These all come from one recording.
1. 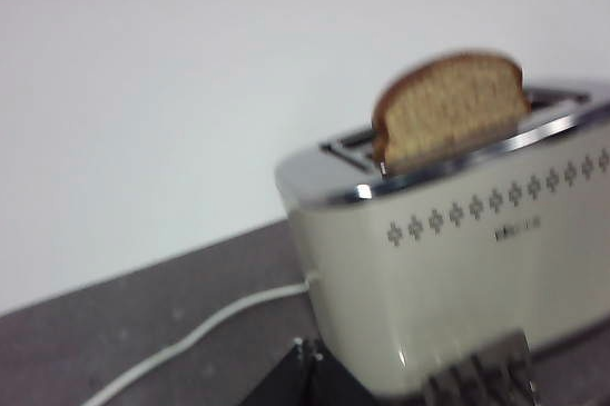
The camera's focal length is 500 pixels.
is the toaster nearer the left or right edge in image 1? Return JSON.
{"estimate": "right"}
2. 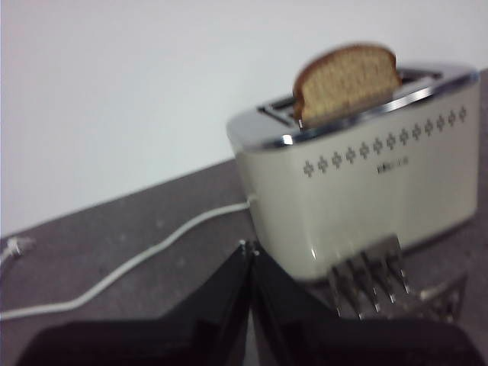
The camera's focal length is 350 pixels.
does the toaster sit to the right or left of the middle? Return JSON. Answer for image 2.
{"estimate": "right"}
